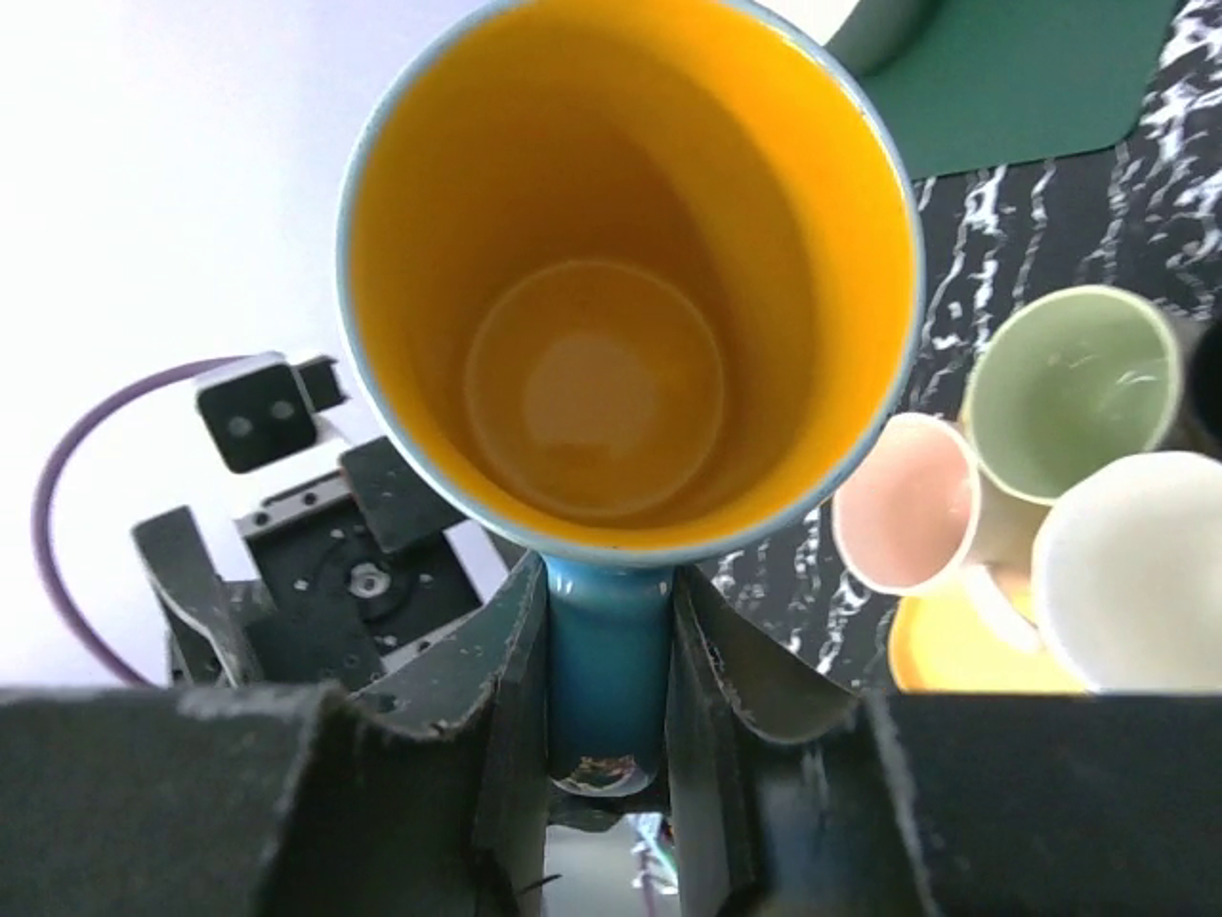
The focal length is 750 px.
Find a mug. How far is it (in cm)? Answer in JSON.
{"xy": [621, 220], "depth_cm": 14.0}
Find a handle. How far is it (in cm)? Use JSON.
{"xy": [1012, 629], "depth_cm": 30.6}
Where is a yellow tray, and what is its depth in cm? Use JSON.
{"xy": [940, 644], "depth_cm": 42.4}
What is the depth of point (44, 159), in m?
0.611
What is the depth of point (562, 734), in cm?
12.7
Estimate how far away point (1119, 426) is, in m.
0.350
